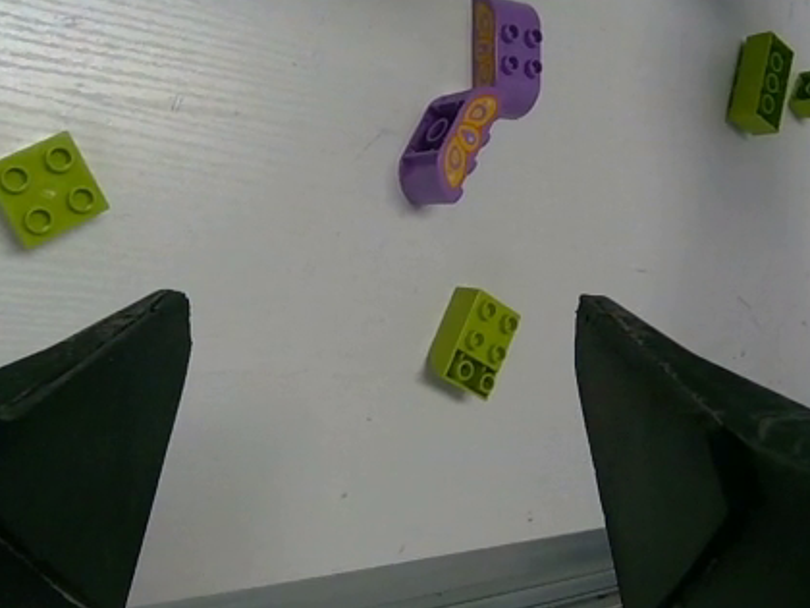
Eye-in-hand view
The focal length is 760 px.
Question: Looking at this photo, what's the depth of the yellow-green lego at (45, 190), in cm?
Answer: About 26.3 cm from the camera.

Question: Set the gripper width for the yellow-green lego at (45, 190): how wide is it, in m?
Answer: I'd say 0.032 m.

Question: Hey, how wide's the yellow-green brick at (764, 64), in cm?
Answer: Maybe 3.8 cm.

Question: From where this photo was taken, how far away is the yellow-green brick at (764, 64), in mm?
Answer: 515 mm or so.

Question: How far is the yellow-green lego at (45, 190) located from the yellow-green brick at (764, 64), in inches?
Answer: About 18.1 in.

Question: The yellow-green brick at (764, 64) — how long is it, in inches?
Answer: Around 2.8 in, longest side.

